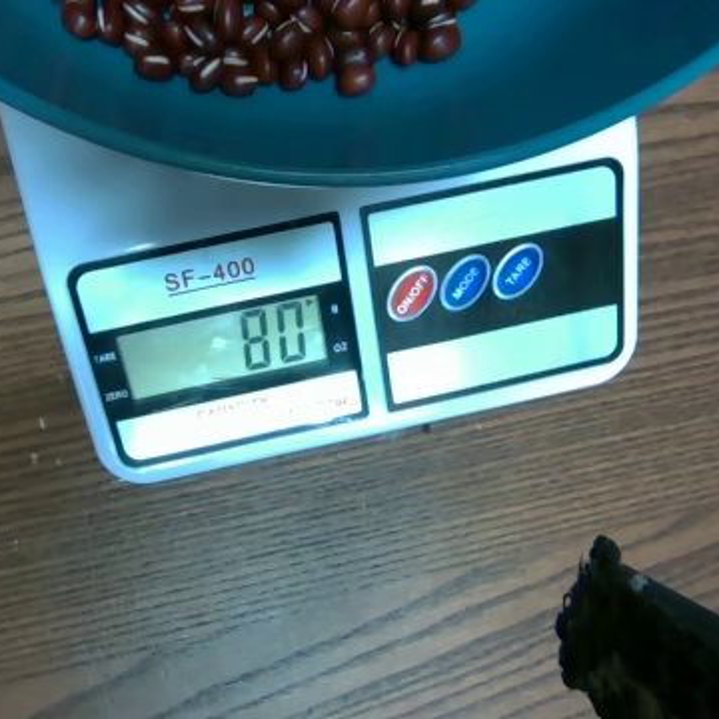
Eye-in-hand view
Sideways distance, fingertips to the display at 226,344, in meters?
0.013 meters left
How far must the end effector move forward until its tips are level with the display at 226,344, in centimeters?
8.4 centimeters
